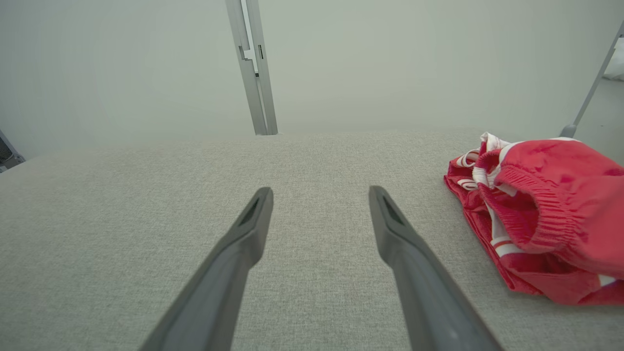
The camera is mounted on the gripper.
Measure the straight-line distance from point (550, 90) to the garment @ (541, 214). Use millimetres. It's about 817 mm.
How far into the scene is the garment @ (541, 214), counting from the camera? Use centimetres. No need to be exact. The camera is 14 cm from the garment @ (541, 214).
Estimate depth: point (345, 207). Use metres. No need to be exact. That's 0.27 m.
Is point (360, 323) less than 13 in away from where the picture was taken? Yep.
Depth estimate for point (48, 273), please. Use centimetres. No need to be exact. The depth is 22 cm.
